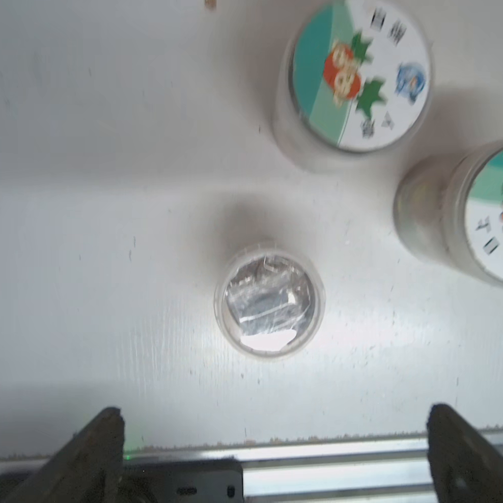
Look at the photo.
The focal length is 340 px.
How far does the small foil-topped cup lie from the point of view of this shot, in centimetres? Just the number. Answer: 21.3
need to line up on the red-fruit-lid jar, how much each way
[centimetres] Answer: 5.3 right, 7.1 up
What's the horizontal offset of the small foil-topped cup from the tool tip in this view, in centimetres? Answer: 0.6 right
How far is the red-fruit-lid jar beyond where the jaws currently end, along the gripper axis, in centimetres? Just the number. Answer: 13.3
